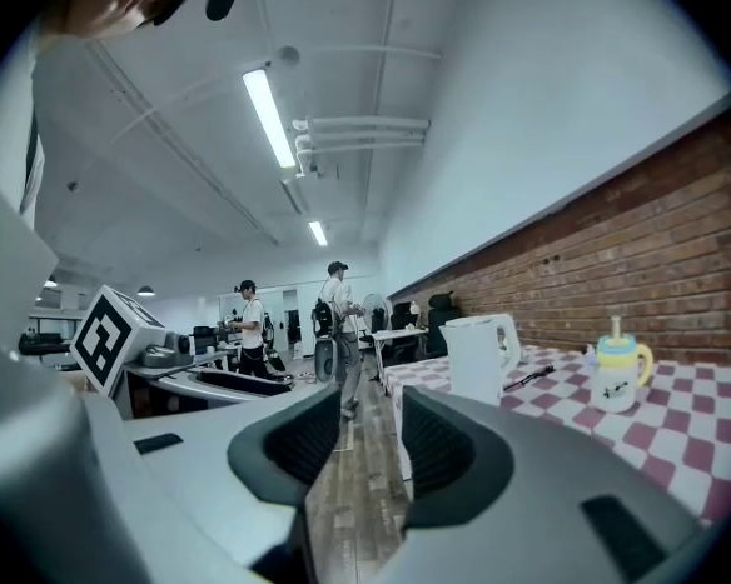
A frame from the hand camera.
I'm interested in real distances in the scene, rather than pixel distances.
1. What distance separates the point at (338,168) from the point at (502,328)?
288.2 cm
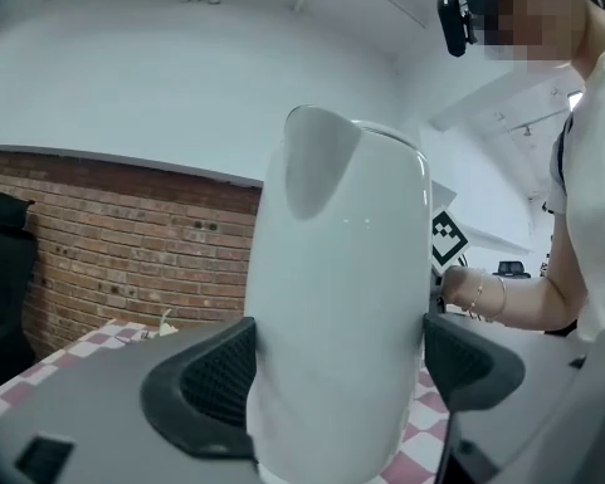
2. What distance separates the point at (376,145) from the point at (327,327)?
7.6 cm
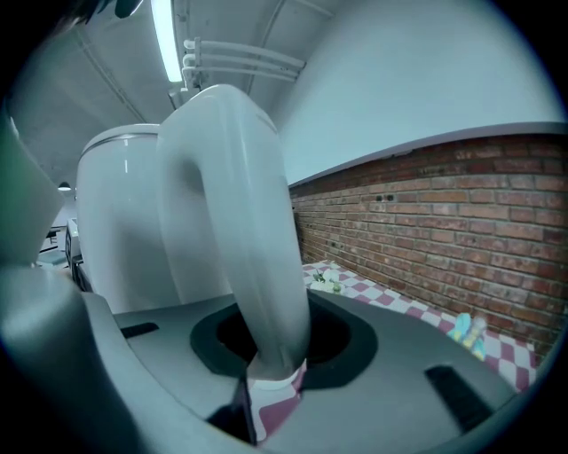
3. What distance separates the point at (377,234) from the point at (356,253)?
21.0 cm
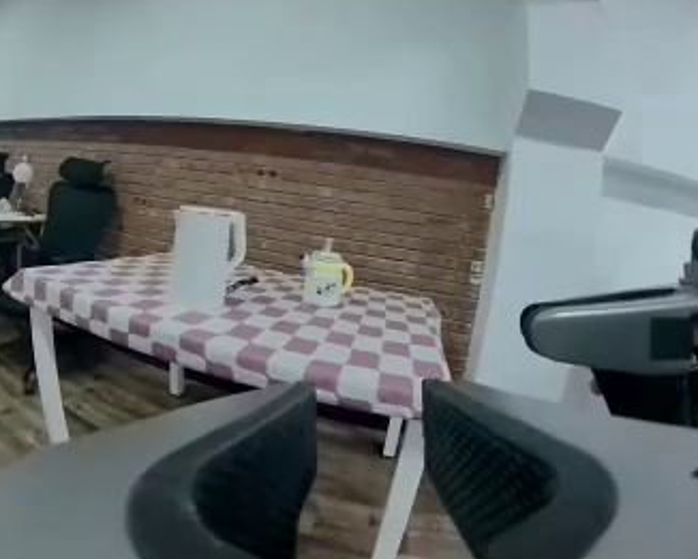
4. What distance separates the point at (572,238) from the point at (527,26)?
87.3 cm
